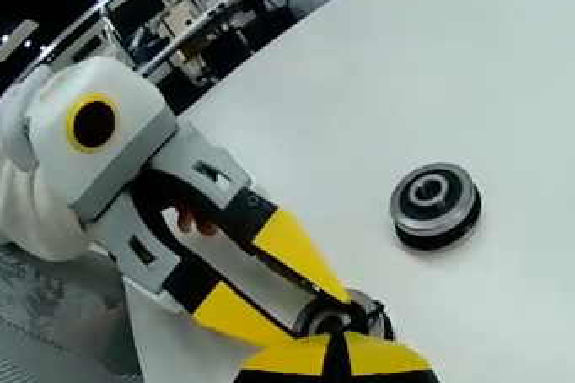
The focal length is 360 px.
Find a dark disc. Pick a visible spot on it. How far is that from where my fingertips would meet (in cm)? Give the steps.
Where the fingertips would meet: at (338, 329), depth ≈ 12.5 cm
Dark disc: at (432, 204), depth ≈ 15.1 cm
Forward = object depth - fingertip depth = 15.1 - 12.5 = 2.6 cm
Right of the fingertips ≈ 4.2 cm
Down from the fingertips ≈ -4.5 cm
Straight-line distance = √(forward² + right² + down²) = √(2.6² + 4.2² + (-4.5)²) = 6.7 cm
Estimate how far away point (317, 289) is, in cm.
13.6
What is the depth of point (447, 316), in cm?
12.9
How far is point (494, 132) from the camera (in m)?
0.19
